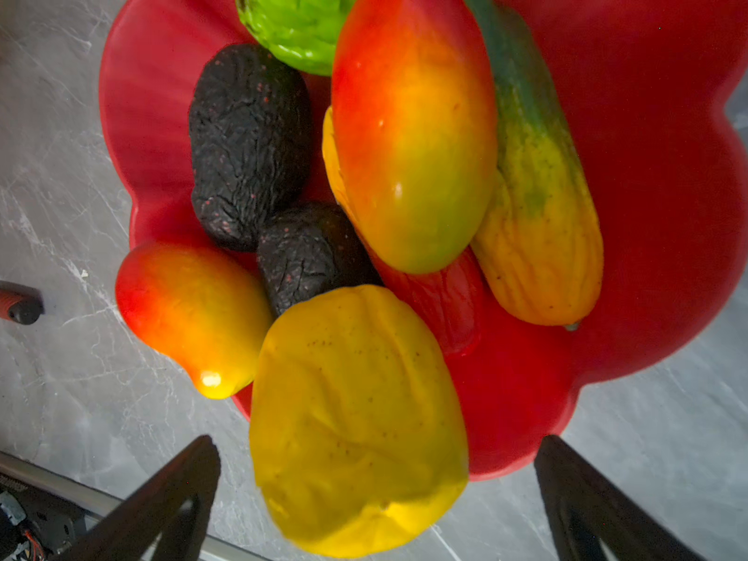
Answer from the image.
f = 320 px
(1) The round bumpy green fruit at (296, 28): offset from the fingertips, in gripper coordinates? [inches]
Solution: It's 1.0in to the left, 4.3in up and 2.7in forward.
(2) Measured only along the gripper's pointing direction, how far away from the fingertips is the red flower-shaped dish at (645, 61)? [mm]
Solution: 62mm along the approach axis.
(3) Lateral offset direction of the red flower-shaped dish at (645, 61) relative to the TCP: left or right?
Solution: Right, no doubt.
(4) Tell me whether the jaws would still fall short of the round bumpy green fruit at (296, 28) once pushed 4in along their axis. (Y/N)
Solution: N
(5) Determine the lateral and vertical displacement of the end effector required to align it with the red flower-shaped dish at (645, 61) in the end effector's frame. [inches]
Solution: Aligning the claw with the red flower-shaped dish at (645, 61) in the gripper's own frame takes 3.6in to the right and 3.9in up.
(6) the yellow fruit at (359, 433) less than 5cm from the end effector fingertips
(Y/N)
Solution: Y
